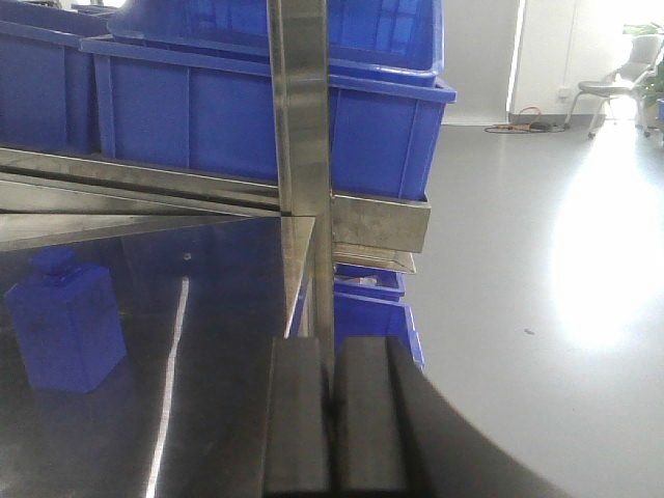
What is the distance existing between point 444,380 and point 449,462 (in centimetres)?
143.5

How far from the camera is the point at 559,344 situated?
157.4 cm

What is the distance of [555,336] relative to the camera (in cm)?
161.6

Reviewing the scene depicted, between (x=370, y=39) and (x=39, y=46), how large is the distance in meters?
0.52

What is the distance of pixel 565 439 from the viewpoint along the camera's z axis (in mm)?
1216

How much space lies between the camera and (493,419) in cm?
128.1

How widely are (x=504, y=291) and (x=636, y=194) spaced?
1.48 meters

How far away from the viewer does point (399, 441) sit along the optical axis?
8.5 centimetres

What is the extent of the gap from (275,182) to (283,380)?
0.60 metres

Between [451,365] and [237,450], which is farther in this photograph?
[451,365]

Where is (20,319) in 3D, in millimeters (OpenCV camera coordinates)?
(-188, 53, 312)

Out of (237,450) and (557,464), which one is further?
(557,464)

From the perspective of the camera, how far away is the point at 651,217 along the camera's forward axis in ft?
8.26

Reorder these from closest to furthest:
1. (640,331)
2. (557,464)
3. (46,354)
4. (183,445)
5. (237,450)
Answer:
(237,450), (183,445), (46,354), (557,464), (640,331)

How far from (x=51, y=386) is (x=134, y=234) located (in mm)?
276

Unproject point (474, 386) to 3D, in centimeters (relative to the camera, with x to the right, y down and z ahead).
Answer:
(39.1, 42.4, 139.8)

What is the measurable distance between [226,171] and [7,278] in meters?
0.29

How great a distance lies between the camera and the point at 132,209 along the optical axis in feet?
2.15

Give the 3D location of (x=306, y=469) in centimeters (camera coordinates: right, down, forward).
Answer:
(-0.4, 3.6, 7.7)

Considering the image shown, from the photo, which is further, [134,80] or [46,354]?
[134,80]

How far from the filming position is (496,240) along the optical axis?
232.3 cm

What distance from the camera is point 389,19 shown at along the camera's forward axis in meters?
0.89

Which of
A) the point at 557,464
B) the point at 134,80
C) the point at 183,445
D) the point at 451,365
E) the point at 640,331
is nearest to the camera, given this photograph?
the point at 183,445
